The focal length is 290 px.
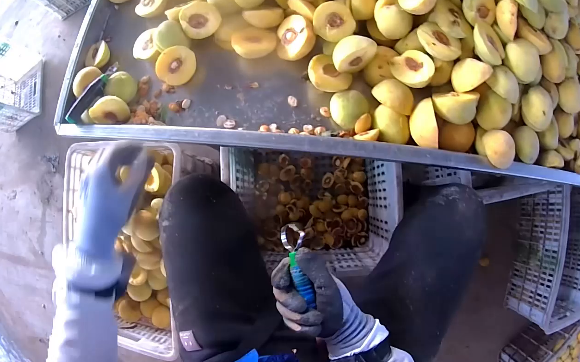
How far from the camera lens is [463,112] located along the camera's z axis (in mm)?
328

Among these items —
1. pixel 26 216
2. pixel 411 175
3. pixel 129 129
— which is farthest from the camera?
pixel 26 216

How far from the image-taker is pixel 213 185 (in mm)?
469

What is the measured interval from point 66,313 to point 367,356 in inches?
14.42

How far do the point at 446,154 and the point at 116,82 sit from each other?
1.745 feet

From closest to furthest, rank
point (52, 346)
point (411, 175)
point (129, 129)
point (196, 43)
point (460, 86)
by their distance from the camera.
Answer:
point (52, 346), point (460, 86), point (129, 129), point (196, 43), point (411, 175)

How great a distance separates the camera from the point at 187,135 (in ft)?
1.21

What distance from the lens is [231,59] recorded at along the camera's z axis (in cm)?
44.4

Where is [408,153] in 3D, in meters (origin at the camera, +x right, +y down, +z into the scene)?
(0.159, -0.035, 0.354)

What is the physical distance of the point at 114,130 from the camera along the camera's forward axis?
1.260 feet

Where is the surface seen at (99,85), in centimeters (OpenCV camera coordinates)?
(-32.2, -16.5, 38.8)

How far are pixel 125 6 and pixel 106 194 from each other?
1.559 ft

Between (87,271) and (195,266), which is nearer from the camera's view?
(87,271)

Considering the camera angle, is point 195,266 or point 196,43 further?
point 196,43

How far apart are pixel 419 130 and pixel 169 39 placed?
1.370 ft

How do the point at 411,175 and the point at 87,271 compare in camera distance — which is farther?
the point at 411,175

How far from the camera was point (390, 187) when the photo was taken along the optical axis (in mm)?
551

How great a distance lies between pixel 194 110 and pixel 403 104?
318mm

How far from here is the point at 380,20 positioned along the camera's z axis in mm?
356

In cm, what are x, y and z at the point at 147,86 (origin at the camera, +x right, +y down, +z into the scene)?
(-24.7, -16.8, 43.7)

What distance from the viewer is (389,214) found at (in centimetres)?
56.3

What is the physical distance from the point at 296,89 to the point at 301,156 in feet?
1.27

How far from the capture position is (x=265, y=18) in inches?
15.42
